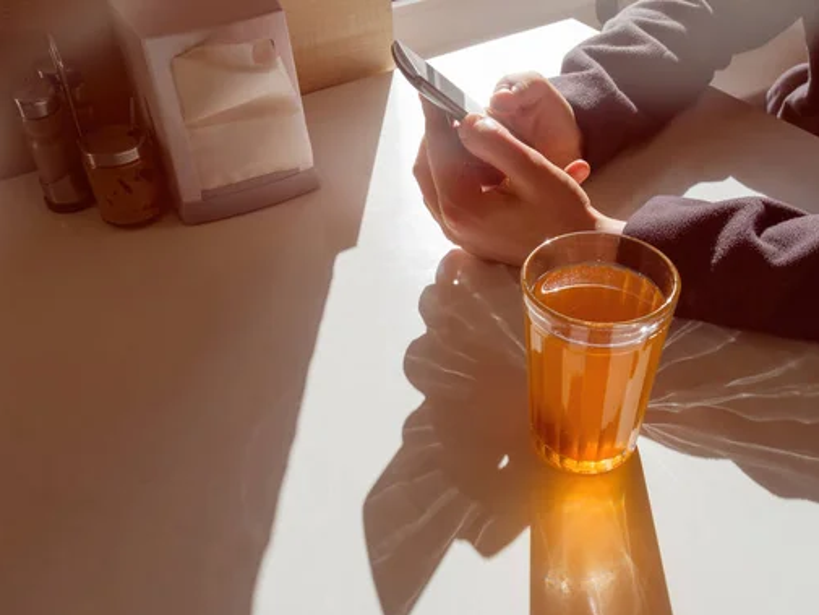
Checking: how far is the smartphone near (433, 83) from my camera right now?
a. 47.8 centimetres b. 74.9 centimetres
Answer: b.
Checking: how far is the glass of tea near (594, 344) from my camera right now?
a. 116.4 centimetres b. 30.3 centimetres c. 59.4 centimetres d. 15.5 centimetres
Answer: c.
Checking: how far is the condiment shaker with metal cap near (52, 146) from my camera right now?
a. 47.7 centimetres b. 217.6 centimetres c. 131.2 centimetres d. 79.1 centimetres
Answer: d.
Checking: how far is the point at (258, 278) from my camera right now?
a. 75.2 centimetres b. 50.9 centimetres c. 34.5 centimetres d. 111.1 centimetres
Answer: a.
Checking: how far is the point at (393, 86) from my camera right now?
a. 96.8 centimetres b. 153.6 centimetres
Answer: a.
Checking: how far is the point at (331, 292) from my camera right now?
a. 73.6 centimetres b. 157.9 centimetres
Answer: a.
